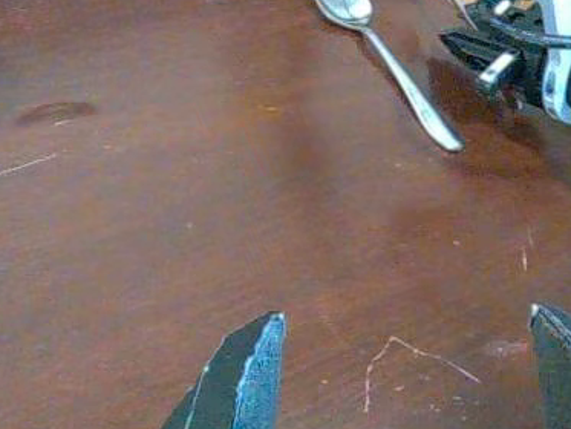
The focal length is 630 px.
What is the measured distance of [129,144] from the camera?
12.69 inches

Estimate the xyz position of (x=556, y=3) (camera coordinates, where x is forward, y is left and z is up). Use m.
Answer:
(0.304, -0.135, 0.105)

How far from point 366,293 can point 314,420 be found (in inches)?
2.65

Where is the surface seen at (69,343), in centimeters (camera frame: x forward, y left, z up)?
(24.7, 8.3, -5.0)

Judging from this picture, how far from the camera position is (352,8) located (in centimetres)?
42.2

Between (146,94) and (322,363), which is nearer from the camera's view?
(322,363)

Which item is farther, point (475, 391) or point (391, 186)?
point (391, 186)

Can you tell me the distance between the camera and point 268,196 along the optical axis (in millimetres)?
313

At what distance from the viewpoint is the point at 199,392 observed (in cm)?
8.6

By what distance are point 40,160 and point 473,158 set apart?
230mm

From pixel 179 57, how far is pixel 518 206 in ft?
0.698

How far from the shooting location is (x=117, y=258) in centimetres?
27.6

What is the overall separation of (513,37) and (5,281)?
0.283 meters

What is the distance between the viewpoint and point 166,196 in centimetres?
30.3

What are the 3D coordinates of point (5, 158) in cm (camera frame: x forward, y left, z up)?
(30.4, 12.9, 2.5)

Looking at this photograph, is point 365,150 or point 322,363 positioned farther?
point 365,150

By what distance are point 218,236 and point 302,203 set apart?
4.8 cm

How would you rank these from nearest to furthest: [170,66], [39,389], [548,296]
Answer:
[39,389]
[548,296]
[170,66]

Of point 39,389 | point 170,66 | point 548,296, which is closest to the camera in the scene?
point 39,389

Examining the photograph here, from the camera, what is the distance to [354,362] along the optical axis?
25.9cm

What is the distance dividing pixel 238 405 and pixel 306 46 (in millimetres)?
349

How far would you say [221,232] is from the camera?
29.4 cm

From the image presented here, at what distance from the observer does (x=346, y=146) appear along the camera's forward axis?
348 mm
